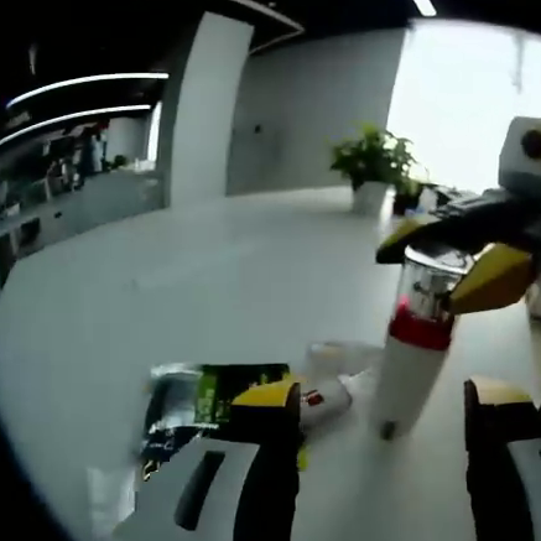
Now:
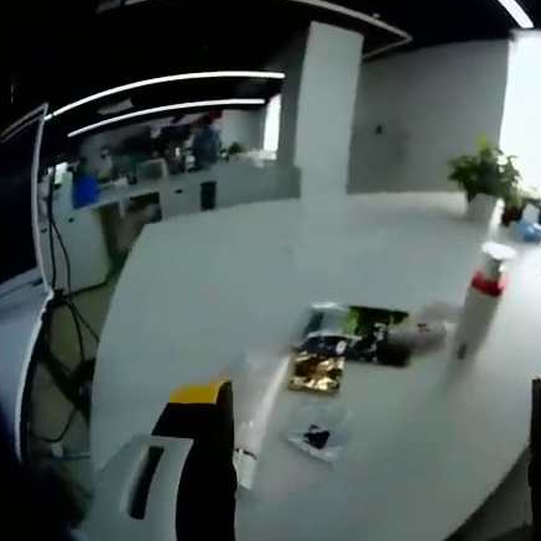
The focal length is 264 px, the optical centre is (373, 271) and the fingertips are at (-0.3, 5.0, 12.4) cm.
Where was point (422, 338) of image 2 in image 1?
[316, 413]
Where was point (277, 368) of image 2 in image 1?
[119, 499]
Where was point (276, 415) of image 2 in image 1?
out of view
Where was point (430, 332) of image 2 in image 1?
[324, 402]
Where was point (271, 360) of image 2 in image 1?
[113, 483]
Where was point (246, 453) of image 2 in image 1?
out of view
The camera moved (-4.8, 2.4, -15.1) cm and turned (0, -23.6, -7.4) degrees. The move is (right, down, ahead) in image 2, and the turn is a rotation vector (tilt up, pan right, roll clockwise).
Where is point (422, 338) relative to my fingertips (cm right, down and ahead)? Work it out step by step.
Match in image 1: (316, 413)
Lens distortion: too large to triangulate
Depth by eye ≈ 33.9 cm
Right of the camera ≈ 6.6 cm
Down from the camera ≈ 8.9 cm
Offset = (right, down, depth) − fingertips = (6.6, 8.9, 33.9) − (-0.3, 5.0, 12.4) = (6.9, 3.9, 21.5) cm
Between the fingers? no
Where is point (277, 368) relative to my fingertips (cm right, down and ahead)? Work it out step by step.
Match in image 1: (119, 499)
Lens distortion: too large to triangulate
Depth by eye ≈ 28.0 cm
Right of the camera ≈ -11.2 cm
Down from the camera ≈ 11.3 cm
Offset = (right, down, depth) − fingertips = (-11.2, 11.3, 28.0) − (-0.3, 5.0, 12.4) = (-10.9, 6.3, 15.6) cm
Between the fingers? no
